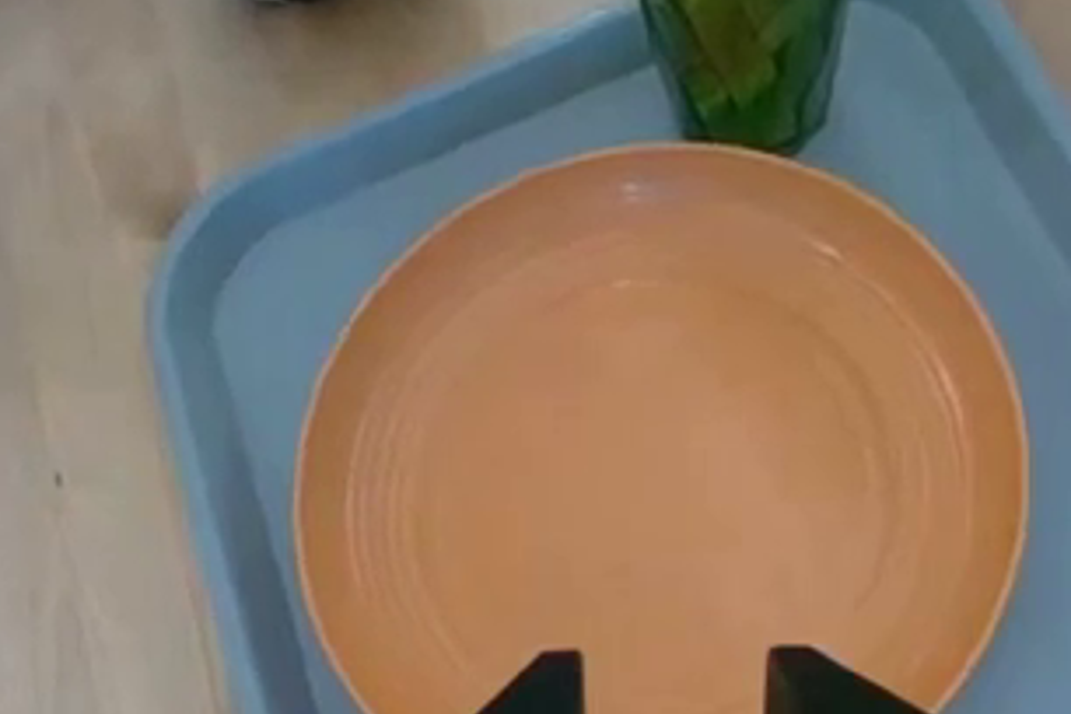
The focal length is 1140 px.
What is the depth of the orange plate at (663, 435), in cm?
38.8
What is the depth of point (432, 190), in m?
0.473
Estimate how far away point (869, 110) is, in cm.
44.6
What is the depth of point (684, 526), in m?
0.402
